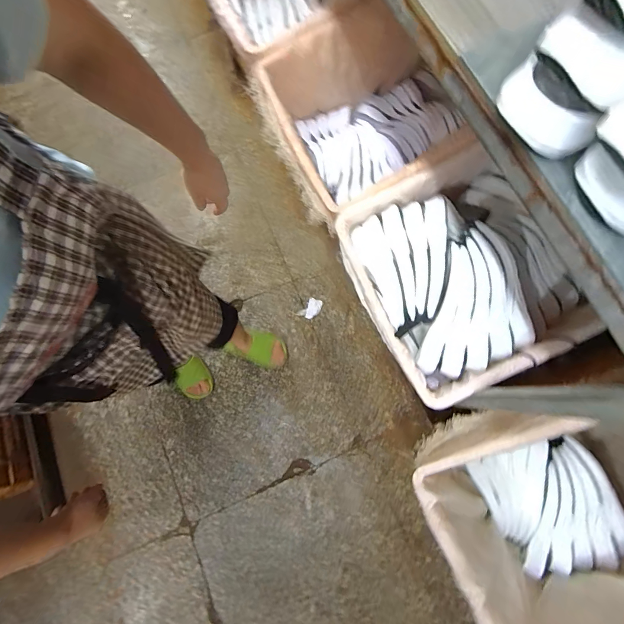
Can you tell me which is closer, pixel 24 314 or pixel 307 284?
pixel 24 314

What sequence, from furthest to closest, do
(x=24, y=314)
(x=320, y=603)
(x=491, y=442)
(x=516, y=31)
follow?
(x=320, y=603), (x=491, y=442), (x=516, y=31), (x=24, y=314)

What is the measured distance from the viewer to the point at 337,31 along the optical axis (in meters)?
0.910

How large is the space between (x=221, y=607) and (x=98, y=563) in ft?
1.349

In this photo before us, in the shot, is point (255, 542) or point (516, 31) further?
point (255, 542)

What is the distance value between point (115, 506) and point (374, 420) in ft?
2.894

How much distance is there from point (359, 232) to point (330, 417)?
649 mm

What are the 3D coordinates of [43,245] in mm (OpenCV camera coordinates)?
(-164, -41, 214)

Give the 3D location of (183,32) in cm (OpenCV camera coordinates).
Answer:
(-60.3, -131.3, 164.2)

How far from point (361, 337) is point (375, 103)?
0.771 m

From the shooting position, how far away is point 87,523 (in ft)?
1.663

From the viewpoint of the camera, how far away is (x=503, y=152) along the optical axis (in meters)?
0.357

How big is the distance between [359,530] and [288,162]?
1119mm

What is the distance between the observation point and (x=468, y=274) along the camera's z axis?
2.343ft

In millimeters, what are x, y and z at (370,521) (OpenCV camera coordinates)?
(185, 663, 1119)

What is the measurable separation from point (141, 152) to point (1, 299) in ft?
4.808

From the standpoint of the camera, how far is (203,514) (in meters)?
1.124

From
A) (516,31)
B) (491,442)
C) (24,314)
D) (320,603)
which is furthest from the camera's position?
(320,603)

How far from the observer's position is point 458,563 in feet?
2.190

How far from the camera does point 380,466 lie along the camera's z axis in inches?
45.43

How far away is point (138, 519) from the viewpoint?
3.694 ft

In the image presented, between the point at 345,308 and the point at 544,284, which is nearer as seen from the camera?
the point at 544,284

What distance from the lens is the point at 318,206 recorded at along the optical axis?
2.922 ft
